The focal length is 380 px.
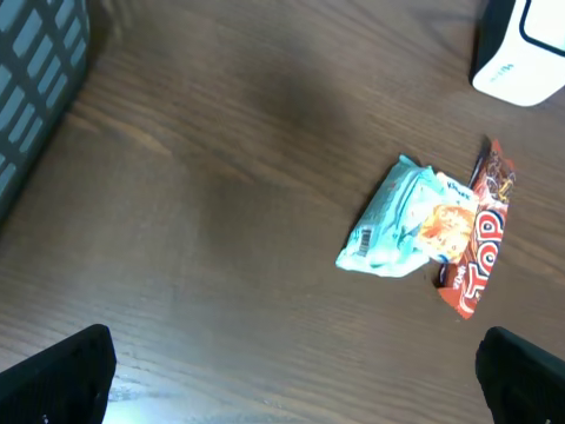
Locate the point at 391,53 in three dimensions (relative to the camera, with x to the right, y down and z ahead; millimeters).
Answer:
(117, -170, 404)

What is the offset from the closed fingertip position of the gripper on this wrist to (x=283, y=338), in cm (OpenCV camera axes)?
(-0.1, 7.3, 22.8)

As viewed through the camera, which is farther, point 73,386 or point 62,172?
point 62,172

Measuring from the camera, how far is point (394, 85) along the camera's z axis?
397 mm

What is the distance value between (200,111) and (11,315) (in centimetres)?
21.7

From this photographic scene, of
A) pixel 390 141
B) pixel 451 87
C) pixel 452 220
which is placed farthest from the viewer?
pixel 451 87

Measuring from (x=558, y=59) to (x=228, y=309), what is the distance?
15.71 inches

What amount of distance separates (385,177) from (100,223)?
0.848 feet

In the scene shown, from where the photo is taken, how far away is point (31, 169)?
0.305 meters

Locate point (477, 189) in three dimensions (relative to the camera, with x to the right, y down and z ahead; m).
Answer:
(0.198, -0.023, 0.380)

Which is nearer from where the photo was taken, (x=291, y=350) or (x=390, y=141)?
(x=291, y=350)

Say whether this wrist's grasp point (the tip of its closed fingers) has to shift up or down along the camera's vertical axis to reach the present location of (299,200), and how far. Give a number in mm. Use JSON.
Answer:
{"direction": "up", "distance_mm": 44}

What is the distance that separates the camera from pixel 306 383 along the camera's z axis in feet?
1.050

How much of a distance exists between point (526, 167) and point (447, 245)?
16.5 centimetres

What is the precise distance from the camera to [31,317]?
286 mm

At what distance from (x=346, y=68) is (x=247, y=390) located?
1.034ft

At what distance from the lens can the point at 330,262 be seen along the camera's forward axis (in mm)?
345

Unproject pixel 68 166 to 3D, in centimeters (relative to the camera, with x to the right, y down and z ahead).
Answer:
(-17.2, -3.7, 31.3)

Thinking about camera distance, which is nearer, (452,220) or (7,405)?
(7,405)

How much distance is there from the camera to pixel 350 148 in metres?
0.371

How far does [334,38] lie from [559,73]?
231 millimetres

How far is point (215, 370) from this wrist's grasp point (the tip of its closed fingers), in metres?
0.238

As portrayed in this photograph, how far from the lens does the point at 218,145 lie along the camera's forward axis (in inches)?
13.52

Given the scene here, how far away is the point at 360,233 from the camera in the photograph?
1.096ft

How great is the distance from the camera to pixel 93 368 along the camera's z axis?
3.67 inches

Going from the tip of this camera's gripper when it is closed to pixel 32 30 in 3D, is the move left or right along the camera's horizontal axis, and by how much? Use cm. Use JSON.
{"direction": "left", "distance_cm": 14.1}

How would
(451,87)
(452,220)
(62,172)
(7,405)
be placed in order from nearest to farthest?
(7,405)
(62,172)
(452,220)
(451,87)
